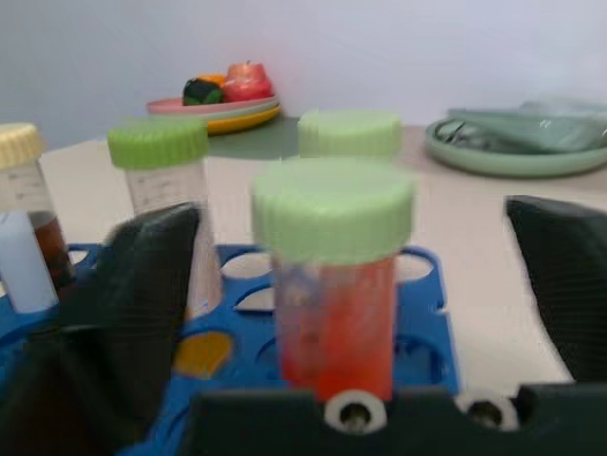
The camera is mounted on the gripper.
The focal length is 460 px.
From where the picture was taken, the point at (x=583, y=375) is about 3.0 in away.
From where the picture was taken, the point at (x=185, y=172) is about 6.2 in away.
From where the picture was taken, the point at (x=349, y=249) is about 3.4 in away.
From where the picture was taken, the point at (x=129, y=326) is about 2.6 in away.
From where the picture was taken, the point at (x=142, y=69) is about 32.1 in away.
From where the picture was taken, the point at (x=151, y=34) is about 30.7 in away.
